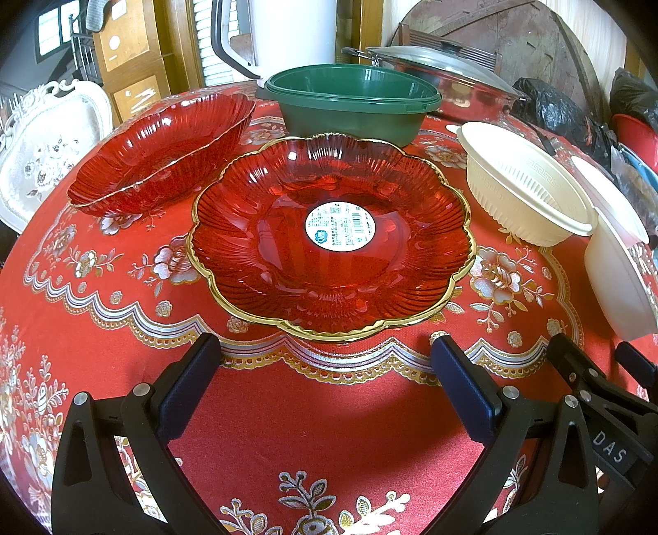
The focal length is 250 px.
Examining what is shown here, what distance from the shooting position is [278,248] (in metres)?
0.149

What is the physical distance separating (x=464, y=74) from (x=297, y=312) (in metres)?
0.514

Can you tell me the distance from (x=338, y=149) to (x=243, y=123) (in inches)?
3.07

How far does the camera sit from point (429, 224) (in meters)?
0.150

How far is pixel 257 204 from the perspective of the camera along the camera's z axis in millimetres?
166

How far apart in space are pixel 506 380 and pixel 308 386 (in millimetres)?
105

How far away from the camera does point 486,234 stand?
0.526ft

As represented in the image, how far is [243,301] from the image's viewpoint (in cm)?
10.4

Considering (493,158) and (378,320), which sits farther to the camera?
(493,158)

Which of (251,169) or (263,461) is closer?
(263,461)

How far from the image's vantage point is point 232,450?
8.6cm

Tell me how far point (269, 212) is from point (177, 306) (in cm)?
8.5

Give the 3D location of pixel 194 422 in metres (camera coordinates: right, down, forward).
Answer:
(-0.062, 0.072, 0.092)

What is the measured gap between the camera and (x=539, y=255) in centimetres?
15.1

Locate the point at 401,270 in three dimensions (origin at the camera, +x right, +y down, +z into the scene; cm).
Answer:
(4.2, 0.0, 13.9)

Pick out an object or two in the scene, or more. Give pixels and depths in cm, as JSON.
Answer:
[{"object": "red plate", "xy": [329, 235], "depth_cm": 15.4}]

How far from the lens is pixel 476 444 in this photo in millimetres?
84

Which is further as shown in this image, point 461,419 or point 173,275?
point 173,275
